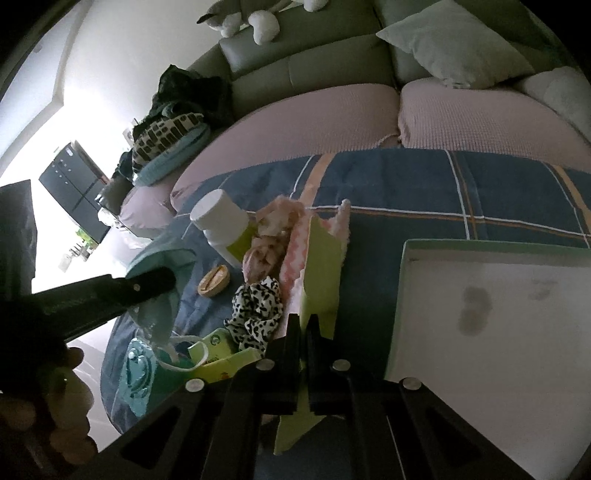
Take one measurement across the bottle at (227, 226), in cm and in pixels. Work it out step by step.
Physical span ≈ 5.6 cm
Opposite edges: (210, 245), (244, 210)
Span in the image = √((244 - 210)² + (245 - 210)²) = 49 px
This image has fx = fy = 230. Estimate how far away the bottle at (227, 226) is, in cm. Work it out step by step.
Distance = focal length × physical span / span in the image = 230 × 5.6 / 49 = 26.3 cm
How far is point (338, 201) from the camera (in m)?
0.278
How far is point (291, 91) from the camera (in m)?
0.735
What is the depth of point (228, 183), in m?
0.441
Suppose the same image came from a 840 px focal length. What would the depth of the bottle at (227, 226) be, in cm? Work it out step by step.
Distance = focal length × physical span / span in the image = 840 × 5.6 / 49 = 96.0 cm
